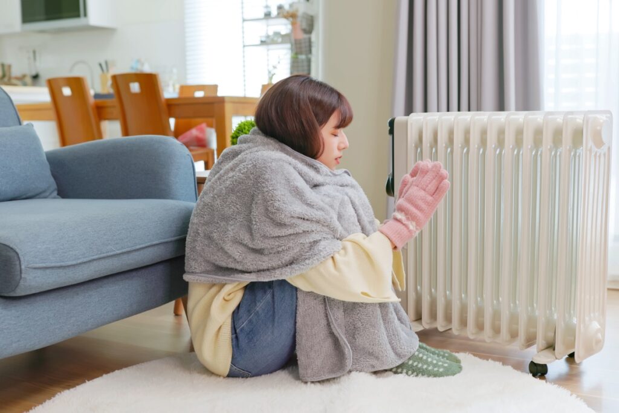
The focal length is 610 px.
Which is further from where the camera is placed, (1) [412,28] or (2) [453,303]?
(1) [412,28]

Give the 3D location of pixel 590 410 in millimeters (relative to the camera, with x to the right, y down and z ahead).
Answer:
(595, 433, 1291)

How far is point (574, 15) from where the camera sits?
250 centimetres

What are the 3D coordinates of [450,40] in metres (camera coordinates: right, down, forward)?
(0.60, -0.71, 2.62)

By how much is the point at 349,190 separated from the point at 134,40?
432 cm

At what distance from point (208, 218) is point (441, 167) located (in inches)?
21.4

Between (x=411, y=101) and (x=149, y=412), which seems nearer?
(x=149, y=412)

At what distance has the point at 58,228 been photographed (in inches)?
51.6

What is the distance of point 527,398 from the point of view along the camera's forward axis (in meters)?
1.33

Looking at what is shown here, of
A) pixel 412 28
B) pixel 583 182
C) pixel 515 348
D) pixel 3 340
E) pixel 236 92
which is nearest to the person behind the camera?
pixel 3 340

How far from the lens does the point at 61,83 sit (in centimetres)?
344

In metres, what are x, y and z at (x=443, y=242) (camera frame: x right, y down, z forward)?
(0.38, 0.10, 1.72)

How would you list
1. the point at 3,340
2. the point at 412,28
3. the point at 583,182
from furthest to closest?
the point at 412,28
the point at 583,182
the point at 3,340

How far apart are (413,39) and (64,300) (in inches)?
75.7

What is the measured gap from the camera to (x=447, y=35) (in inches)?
105

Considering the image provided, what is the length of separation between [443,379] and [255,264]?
0.53m

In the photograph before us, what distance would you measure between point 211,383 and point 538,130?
3.31 feet

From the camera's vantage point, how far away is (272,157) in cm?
132

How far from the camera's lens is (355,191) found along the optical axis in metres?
1.49

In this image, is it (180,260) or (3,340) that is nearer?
(3,340)

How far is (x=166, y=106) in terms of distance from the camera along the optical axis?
3209mm

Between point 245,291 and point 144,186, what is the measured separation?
0.61 meters

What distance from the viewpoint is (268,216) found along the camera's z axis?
128cm
